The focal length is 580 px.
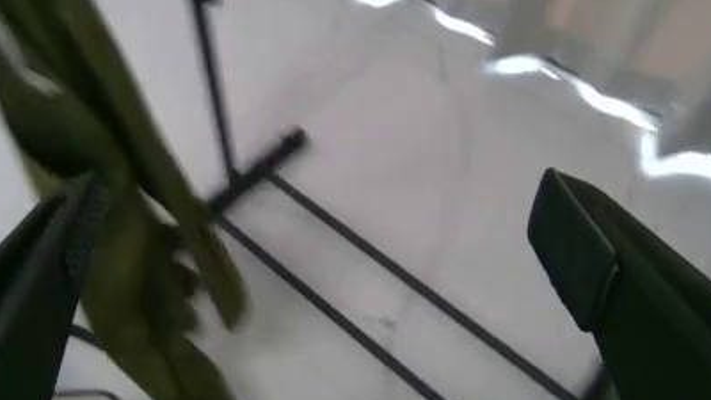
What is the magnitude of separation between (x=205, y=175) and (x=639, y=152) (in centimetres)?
89.8

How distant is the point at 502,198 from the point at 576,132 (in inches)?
9.97

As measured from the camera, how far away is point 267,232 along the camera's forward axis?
3.643 ft

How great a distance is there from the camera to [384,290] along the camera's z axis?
41.48 inches

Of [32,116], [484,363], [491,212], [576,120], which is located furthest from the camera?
[576,120]

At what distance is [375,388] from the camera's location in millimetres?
952

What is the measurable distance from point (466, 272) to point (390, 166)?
27.6 cm

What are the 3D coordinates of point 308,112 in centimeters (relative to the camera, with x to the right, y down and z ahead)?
(-10.9, -19.5, 130.1)

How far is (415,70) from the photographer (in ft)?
4.581

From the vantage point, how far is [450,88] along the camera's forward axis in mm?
1365

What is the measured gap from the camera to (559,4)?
1296 mm

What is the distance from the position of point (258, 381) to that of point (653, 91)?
3.226 ft

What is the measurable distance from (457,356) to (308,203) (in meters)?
0.394

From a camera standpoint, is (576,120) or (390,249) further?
(576,120)

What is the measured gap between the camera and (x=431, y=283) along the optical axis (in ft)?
3.510

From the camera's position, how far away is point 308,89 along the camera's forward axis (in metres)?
1.344

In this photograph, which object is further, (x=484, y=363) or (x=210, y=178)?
(x=210, y=178)

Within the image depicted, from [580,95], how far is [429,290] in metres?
0.619

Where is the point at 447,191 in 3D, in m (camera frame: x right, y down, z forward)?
(0.177, -0.018, 1.196)

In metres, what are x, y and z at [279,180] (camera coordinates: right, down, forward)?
(-0.156, -0.040, 1.171)

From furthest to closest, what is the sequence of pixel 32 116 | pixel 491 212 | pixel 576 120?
pixel 576 120
pixel 491 212
pixel 32 116

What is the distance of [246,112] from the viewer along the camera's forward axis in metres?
1.293

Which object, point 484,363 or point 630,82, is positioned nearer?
point 484,363
